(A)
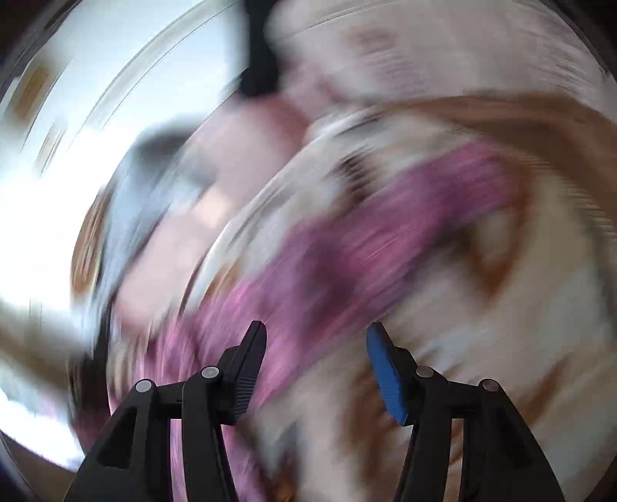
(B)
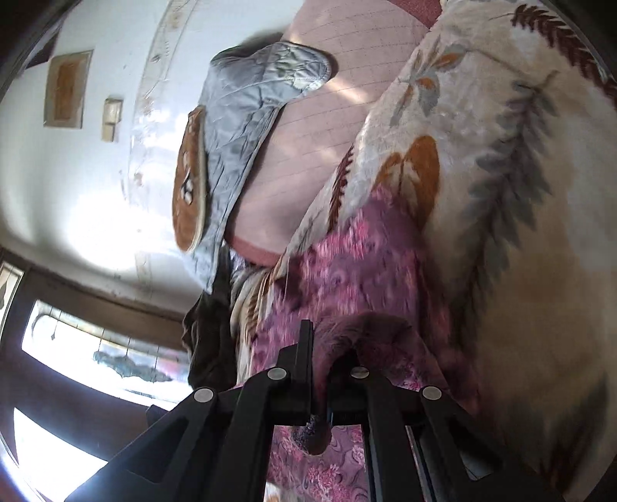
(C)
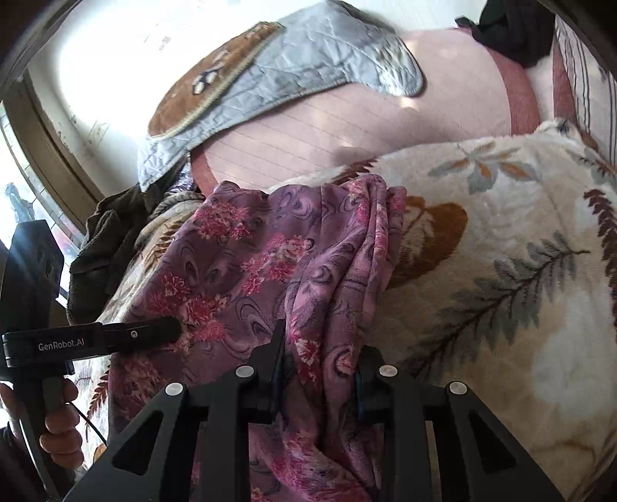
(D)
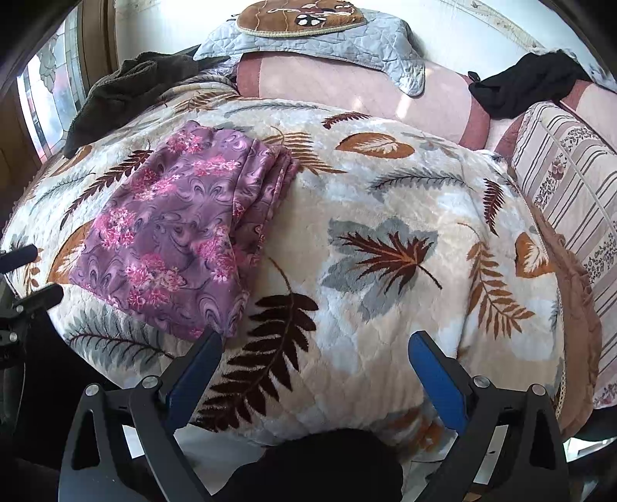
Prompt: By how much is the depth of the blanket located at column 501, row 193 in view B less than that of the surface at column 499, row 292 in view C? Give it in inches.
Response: 0.9 in

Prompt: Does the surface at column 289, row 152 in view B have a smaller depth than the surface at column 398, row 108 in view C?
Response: No

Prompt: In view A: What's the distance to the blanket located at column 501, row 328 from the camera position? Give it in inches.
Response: 4.0 in

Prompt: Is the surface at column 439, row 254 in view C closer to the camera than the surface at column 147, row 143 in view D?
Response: Yes

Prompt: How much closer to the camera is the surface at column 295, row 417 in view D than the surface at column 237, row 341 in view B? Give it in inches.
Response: 19.2 in

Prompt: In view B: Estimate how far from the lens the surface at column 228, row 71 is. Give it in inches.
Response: 11.5 in

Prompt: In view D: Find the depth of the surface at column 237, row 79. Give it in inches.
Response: 19.8 in

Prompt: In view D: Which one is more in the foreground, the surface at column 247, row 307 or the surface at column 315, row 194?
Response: The surface at column 247, row 307

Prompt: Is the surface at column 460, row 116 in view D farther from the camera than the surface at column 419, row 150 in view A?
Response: Yes

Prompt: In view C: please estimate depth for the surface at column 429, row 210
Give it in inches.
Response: 8.1 in

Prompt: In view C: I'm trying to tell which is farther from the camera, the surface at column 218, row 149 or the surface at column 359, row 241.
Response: The surface at column 218, row 149

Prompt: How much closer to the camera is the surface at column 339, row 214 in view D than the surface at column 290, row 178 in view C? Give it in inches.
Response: 6.1 in

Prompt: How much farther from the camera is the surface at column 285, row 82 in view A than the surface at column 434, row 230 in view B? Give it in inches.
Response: 9.4 in

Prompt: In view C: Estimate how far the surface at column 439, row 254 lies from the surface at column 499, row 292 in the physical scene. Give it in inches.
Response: 2.4 in

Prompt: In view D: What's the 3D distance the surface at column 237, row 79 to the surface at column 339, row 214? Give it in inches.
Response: 23.0 in

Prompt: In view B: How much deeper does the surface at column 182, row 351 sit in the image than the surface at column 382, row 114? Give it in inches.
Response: 31.5 in

